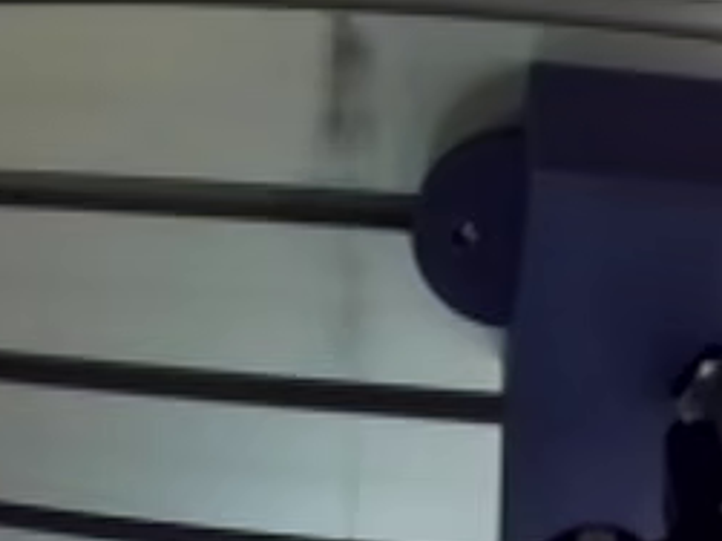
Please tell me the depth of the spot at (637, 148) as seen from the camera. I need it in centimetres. 18.2
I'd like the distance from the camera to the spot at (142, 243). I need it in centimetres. 26.3
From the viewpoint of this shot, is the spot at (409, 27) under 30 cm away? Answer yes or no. Yes.
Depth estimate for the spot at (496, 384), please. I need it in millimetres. 266
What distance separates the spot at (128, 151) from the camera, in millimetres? 253
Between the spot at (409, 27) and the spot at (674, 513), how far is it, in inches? 4.9
